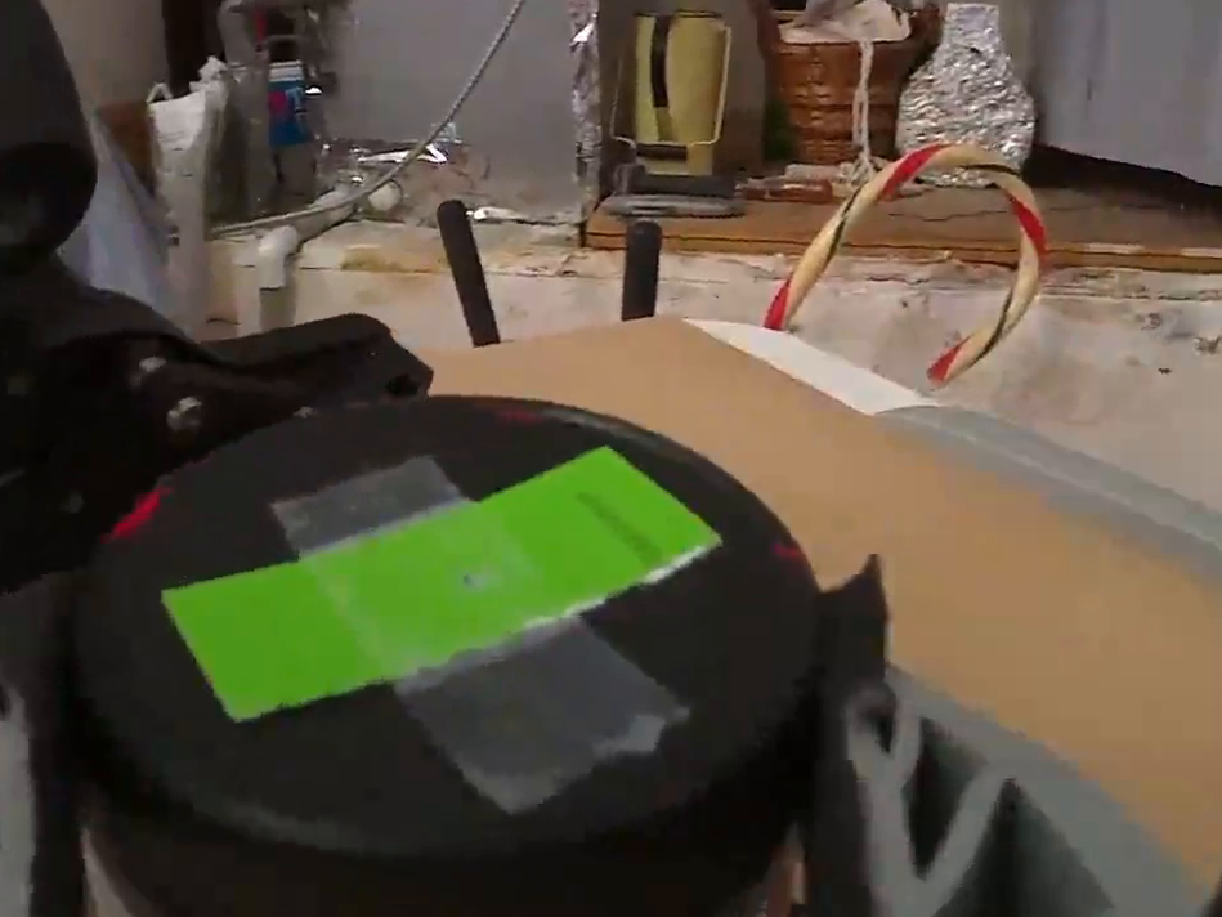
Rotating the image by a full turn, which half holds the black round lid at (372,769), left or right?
left

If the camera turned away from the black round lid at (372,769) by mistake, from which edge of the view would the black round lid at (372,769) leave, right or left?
left

